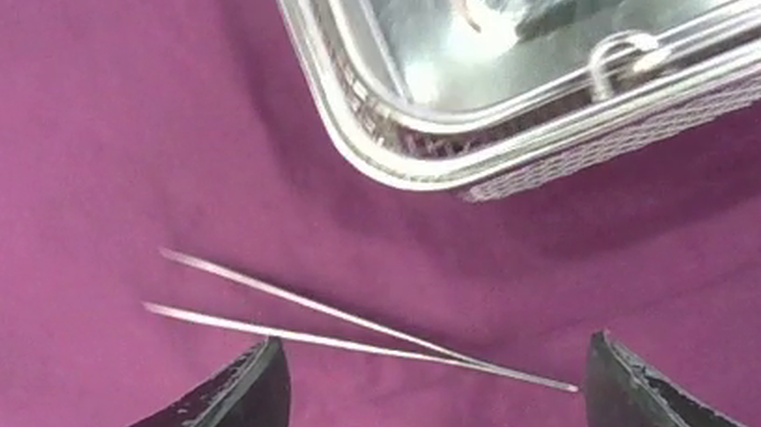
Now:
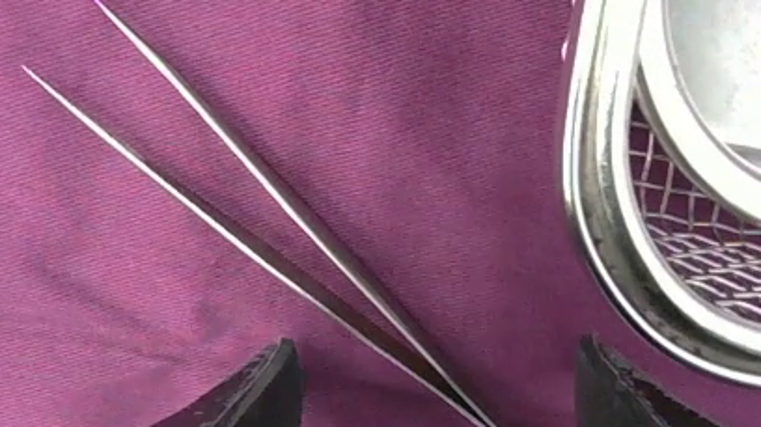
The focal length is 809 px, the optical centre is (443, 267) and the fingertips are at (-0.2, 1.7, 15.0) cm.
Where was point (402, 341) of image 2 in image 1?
[410, 345]
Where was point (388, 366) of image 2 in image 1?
[411, 364]
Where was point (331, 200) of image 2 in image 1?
[330, 289]
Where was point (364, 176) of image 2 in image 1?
[337, 264]
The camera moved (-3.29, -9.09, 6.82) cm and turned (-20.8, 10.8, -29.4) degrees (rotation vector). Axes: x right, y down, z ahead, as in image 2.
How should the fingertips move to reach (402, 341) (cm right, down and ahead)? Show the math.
In image 1: (410, 345)
Lens distortion: small
Without the rotation = (410, 345) rotated by (20.8, -10.8, 29.4) degrees = (297, -13)
Disparity in y = -13 - 341 = -354 px
Pixels from centre = -13 - 267 = -280 px
Depth = (focal length · move down - pixels from centre · move ahead) / disparity = (809 · (-9.09) - (-280) · 6.82) / (-354) = (-7353.81 - (-1909.6)) / (-354) = -5444.21 / (-354) = 15.4 cm
Right of the camera = (x - centre x) · depth / focal length = (402 - 443) · 15.4 / 809 = -0.8 cm
Down from the camera = (y - centre y) · depth / focal length = (341 - 267) · 15.4 / 809 = 1.4 cm
Offset = (right, down, depth) - fingertips = (-0.8, 1.4, 15.4) - (-0.2, 1.7, 15.0) = (-0.6, -0.3, 0.4) cm
Is that point where the fingertips would close? yes
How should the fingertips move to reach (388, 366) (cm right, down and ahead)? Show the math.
In image 1: (411, 364)
Lens distortion: small
Without the rotation = (411, 364) rotated by (20.8, -10.8, 29.4) degrees = (288, 6)
Disparity in y = 6 - 366 = -360 px
Pixels from centre = 6 - 267 = -261 px
Depth = (focal length · move down - pixels from centre · move ahead) / disparity = (809 · (-9.09) - (-261) · 6.82) / (-360) = (-7353.81 - (-1780.02)) / (-360) = -5573.79 / (-360) = 15.5 cm
Right of the camera = (x - centre x) · depth / focal length = (388 - 443) · 15.5 / 809 = -1.1 cm
Down from the camera = (y - centre y) · depth / focal length = (366 - 267) · 15.5 / 809 = 1.9 cm
Offset = (right, down, depth) - fingertips = (-1.1, 1.9, 15.5) - (-0.2, 1.7, 15.0) = (-0.9, 0.2, 0.5) cm
Is that point where the fingertips would close? yes
